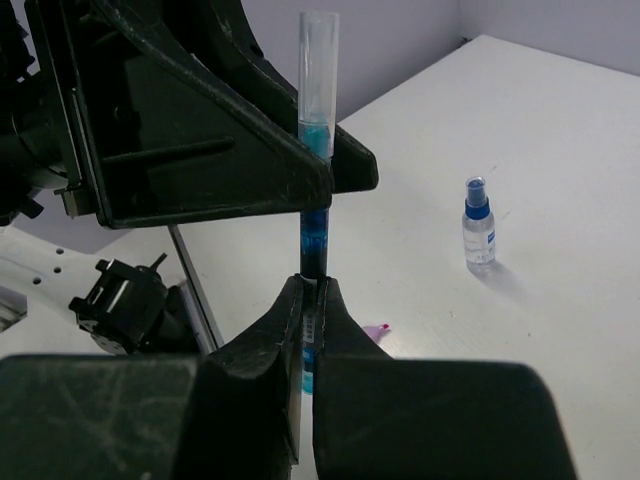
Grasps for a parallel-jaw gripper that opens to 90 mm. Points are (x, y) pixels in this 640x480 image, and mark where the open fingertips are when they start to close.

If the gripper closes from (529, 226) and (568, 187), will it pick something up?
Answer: No

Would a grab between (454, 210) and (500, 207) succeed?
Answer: Yes

